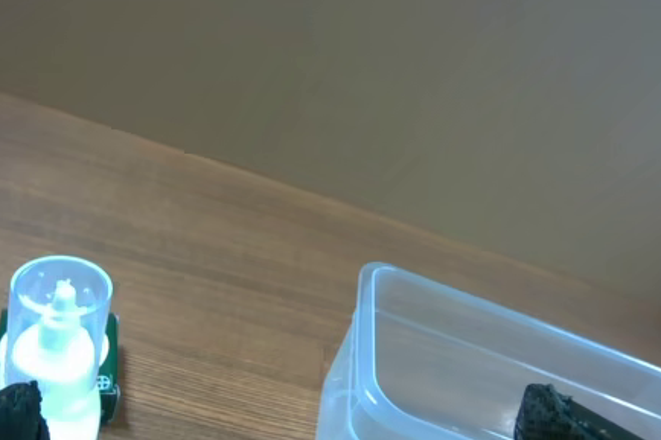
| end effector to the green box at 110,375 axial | 13.4 centimeters. |
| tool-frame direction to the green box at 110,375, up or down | Down. |
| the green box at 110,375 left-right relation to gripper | Left. |
